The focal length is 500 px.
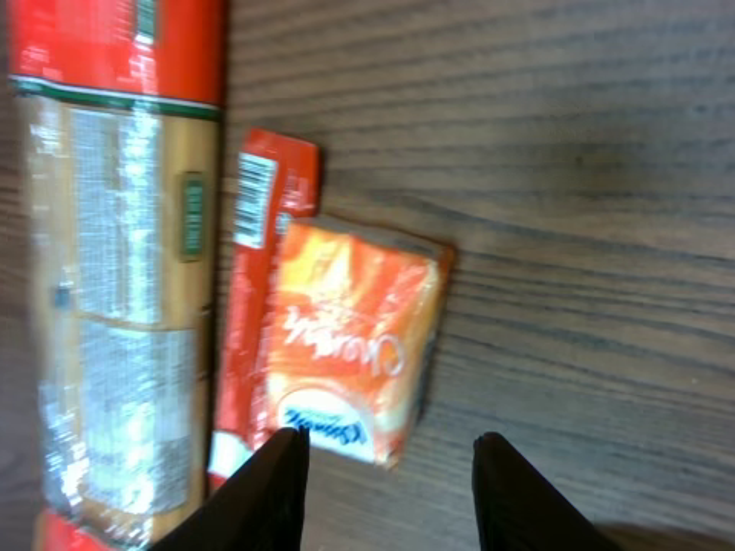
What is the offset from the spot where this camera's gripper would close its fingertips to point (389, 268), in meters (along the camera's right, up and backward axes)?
(0.002, 0.037, -0.054)

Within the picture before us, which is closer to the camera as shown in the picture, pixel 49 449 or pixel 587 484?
pixel 587 484

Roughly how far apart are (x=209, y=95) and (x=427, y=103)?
0.256 feet

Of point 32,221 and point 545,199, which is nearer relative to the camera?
point 545,199

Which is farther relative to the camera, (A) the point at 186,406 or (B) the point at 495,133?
(A) the point at 186,406

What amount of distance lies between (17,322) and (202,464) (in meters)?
0.134

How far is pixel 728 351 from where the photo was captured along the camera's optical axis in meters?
0.137

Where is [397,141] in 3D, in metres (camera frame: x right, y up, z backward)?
(0.010, 0.045, -0.166)

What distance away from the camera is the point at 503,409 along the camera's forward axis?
168 mm

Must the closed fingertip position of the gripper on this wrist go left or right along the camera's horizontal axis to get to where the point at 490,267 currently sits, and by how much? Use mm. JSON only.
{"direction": "right", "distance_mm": 35}

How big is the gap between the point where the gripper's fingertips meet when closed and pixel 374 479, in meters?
0.110

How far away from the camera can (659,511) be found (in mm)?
153

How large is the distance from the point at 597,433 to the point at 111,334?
17.6 cm

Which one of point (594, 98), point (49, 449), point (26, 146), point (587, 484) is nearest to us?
point (594, 98)

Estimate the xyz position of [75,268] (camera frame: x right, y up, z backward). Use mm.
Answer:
(-108, 3, -189)

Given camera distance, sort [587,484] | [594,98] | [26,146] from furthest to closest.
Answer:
[26,146] > [587,484] > [594,98]

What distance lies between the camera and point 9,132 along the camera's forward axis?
0.795 ft

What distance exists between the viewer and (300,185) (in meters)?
0.174

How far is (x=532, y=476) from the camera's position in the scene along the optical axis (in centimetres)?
7.2

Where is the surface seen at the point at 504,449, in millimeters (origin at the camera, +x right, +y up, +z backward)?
(23, -29, -80)

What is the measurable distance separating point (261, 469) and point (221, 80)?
0.153 m

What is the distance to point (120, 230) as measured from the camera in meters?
0.180

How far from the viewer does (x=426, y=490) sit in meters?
0.186

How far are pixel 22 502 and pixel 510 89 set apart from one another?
1.126ft

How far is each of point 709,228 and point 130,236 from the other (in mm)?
186

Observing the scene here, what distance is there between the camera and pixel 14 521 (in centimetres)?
30.5

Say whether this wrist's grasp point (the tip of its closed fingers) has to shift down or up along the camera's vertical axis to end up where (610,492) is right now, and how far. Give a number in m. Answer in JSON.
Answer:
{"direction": "down", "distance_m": 0.037}
